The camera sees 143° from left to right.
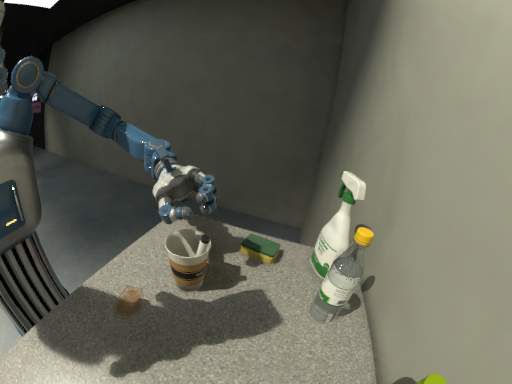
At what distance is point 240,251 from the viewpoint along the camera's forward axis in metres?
0.539

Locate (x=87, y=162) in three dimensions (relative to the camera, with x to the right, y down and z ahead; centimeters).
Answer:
(-352.1, -61.6, 324.1)

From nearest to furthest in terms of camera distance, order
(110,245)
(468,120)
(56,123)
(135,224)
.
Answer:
(468,120) → (110,245) → (135,224) → (56,123)

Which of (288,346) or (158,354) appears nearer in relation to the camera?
(158,354)

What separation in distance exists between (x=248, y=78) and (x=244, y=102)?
0.296m

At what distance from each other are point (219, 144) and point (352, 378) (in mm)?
2509

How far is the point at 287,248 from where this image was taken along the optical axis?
0.594m

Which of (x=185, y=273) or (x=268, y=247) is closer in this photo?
(x=185, y=273)

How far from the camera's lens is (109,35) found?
7.391ft

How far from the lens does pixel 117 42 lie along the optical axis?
227.6 centimetres

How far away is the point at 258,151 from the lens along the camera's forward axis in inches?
94.14

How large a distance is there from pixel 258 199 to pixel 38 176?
13.723 ft

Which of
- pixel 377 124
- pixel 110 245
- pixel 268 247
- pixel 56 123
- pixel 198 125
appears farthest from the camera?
pixel 56 123

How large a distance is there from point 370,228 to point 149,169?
0.621 m

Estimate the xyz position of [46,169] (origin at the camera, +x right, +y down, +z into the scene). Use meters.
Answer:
(-4.337, -0.466, 2.633)

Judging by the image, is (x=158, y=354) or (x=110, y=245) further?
(x=110, y=245)

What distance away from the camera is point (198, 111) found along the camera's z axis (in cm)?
239.5

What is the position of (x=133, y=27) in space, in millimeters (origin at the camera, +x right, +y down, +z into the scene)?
(-1993, -2677, 2141)

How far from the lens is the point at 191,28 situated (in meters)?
2.027

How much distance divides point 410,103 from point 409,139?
0.336ft

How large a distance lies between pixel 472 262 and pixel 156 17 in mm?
3758

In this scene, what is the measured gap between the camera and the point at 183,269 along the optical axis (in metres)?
0.342

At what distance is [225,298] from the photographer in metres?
0.385
